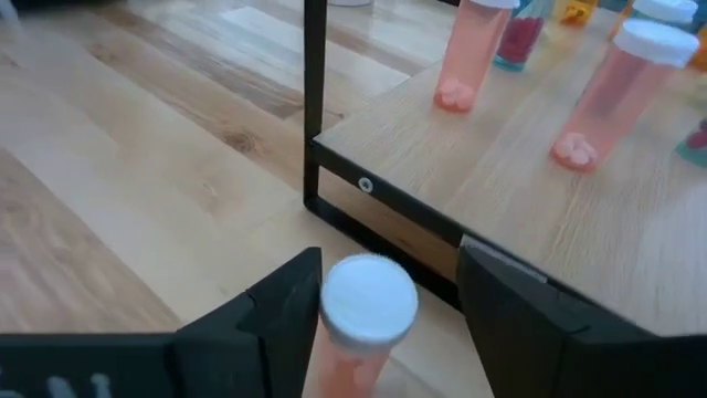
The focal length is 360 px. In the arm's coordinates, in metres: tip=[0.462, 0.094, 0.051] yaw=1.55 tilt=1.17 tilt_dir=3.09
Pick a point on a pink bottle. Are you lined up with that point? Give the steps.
Pink bottle: pixel (368, 321)
Going straight down, the gripper lands at: (369, 351)
Offset right in the image ≈ -0.009 m
Offset up in the image ≈ -0.022 m (measured in the arm's xy plane; from this camera angle, the point appears above the landing spot)
Image right, in the arm's axes = (cos(yaw), sin(yaw)) = (cos(1.55), sin(1.55)) = (0.021, 1.000)
Image up, in the arm's axes = (-sin(yaw), cos(yaw)) = (-1.000, 0.021)
Move = offset right × image right + offset up × image up = -0.009 × (0.021, 1.000) + (-0.022) × (-1.000, 0.021) = (0.022, -0.009) m
New position = tip + move = (0.462, 0.094) + (0.022, -0.009) = (0.484, 0.085) m
Distance to move = √(0.022² + (-0.009)²) = 0.024 m
Lined up (within 0.02 m)? 0.024 ≥ 0.02, so no
